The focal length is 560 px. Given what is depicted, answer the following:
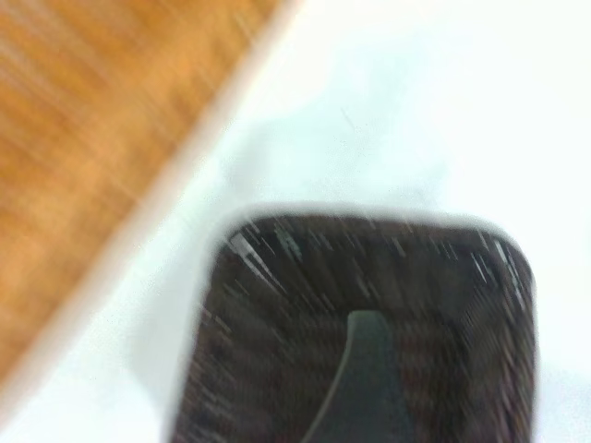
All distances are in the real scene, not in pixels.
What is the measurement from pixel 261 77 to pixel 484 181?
0.849 ft

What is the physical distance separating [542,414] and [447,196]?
17.5cm

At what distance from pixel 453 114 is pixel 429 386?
231mm

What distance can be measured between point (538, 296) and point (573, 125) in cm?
14.4

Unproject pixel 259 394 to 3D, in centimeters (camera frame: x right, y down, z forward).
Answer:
(-3.2, 12.8, 43.6)

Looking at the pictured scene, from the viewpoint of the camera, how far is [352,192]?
19.23 inches

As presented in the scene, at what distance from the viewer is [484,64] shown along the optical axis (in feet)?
1.642

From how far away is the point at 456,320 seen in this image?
0.411 metres

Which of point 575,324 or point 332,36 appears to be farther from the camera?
point 332,36

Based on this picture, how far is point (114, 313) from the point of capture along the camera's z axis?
51.4 cm

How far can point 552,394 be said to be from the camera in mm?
372

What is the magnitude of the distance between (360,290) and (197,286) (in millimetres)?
149

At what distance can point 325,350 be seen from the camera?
0.434 metres

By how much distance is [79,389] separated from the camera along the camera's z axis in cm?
48.9

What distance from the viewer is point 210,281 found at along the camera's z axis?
48.6 cm

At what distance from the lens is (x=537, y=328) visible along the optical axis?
0.392 metres

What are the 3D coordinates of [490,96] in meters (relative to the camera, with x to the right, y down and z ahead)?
(0.160, -0.113, 0.484)

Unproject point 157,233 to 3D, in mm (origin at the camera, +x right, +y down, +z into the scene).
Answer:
(-137, 4, 539)

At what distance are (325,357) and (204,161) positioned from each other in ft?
0.787
